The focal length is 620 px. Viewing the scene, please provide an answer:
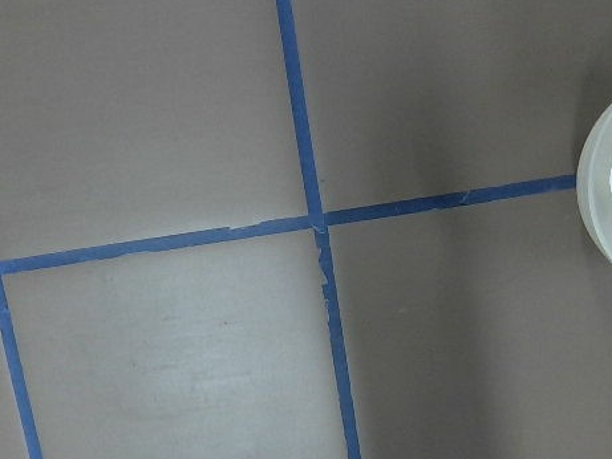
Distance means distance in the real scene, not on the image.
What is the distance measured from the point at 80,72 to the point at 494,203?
302 millimetres

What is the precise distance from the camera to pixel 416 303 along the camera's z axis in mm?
443

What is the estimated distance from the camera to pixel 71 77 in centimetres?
43.0

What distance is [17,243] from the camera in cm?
44.3

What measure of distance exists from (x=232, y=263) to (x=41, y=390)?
0.176 m

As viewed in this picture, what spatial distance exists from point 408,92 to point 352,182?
7.2 cm

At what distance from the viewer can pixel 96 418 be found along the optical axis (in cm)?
45.8

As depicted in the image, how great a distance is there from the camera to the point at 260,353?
1.476 feet

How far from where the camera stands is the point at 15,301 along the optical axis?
0.448m

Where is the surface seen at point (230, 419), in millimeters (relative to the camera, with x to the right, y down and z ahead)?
(-57, 143, 456)

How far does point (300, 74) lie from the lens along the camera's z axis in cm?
42.7

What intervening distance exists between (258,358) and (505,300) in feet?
0.604

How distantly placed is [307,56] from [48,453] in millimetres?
352

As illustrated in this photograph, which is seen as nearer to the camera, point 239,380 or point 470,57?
point 470,57

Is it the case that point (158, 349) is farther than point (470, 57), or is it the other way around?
point (158, 349)

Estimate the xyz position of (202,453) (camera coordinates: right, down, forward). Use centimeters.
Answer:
(-7.9, 17.0, 46.0)

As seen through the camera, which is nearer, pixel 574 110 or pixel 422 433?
pixel 574 110

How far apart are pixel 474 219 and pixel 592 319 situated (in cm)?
11.3

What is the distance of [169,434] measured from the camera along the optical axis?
459 mm

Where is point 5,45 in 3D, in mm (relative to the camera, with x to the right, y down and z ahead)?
(-206, -126, 428)

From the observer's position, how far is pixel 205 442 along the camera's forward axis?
45.9 centimetres
